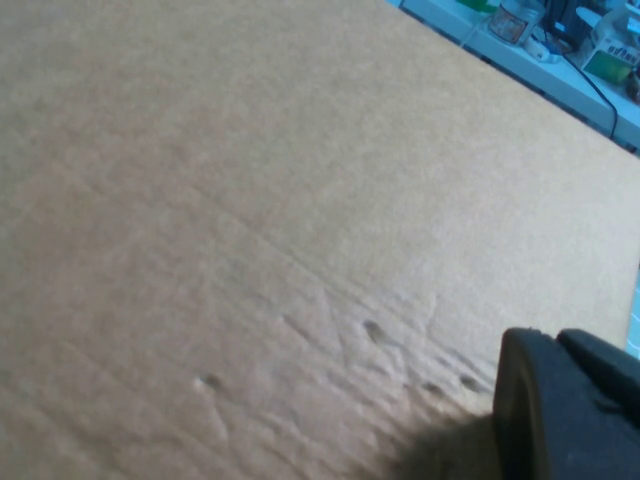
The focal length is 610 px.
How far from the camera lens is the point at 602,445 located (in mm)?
76

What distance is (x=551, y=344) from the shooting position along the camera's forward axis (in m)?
0.107

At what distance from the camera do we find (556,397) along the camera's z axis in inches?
3.47

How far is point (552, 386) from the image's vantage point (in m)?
0.092

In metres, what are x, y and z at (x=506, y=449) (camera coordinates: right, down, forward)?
(0.033, 0.036, 0.109)

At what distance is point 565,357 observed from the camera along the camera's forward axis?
0.102m

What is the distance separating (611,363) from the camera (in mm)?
100

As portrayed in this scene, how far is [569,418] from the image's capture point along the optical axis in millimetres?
83

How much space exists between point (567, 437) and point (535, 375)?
0.017 metres

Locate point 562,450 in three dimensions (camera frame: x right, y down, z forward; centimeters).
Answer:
(2.9, 2.5, 7.4)

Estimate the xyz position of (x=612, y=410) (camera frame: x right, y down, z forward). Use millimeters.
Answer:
(41, 23, 86)

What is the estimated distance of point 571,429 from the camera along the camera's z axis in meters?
0.080

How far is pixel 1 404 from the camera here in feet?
0.384
